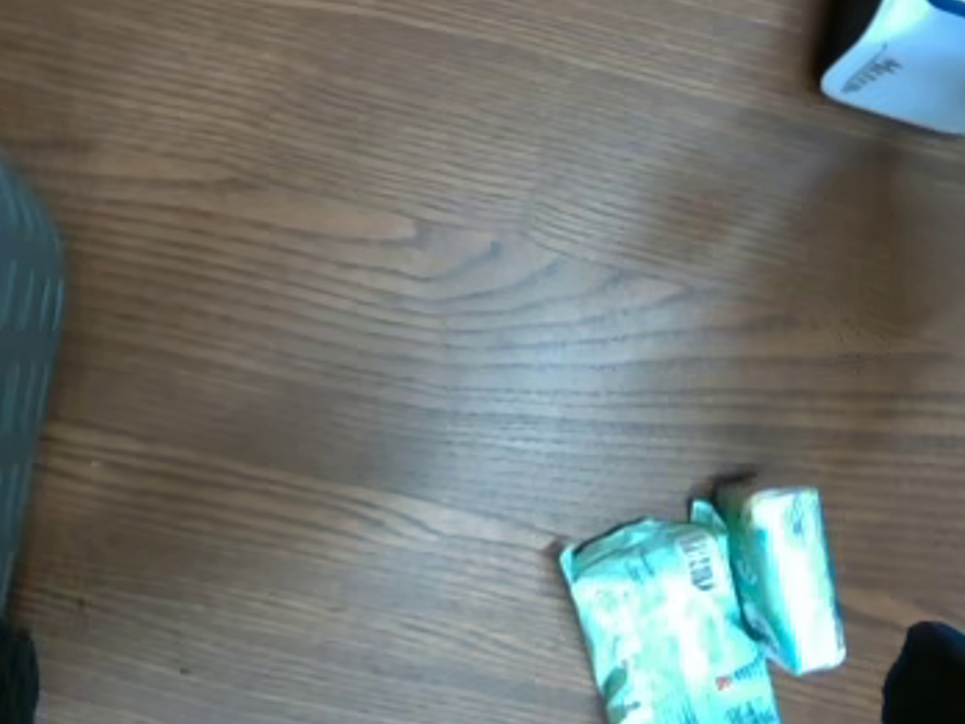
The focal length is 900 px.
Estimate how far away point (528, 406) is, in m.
0.411
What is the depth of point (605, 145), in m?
0.419
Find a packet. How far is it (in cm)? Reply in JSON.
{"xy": [677, 661], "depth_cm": 38.5}
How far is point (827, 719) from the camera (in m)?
0.420
